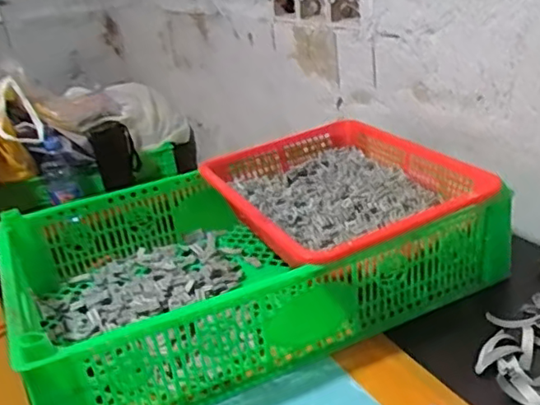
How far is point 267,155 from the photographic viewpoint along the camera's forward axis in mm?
769

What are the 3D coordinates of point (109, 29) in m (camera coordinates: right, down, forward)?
(-0.482, -0.520, 1.817)

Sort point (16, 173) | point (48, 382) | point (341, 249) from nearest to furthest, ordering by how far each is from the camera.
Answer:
1. point (48, 382)
2. point (341, 249)
3. point (16, 173)

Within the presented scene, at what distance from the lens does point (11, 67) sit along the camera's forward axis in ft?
4.534

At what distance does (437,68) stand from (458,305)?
12.36 inches

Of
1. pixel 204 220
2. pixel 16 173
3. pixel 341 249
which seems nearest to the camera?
pixel 341 249

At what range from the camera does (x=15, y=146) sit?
1.325 metres

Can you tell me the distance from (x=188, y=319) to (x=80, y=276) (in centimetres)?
26.9

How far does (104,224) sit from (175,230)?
0.084m

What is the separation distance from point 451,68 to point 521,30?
11.6 centimetres

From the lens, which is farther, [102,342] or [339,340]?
[339,340]

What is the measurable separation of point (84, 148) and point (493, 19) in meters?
1.032

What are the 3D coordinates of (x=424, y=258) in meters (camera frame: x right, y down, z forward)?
(0.149, 0.053, 0.569)

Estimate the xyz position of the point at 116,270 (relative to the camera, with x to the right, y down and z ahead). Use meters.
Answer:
(-0.175, 0.078, 0.692)

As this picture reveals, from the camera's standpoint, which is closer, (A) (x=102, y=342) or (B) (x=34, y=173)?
(A) (x=102, y=342)

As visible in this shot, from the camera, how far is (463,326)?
0.549 metres

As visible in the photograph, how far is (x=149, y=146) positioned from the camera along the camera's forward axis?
5.157 feet

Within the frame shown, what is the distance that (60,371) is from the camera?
0.431 meters

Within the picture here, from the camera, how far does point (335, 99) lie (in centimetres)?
95.4

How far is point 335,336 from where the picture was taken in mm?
550

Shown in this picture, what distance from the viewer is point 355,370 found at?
52.1 centimetres

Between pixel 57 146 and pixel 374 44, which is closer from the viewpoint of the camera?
pixel 374 44

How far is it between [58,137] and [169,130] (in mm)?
280
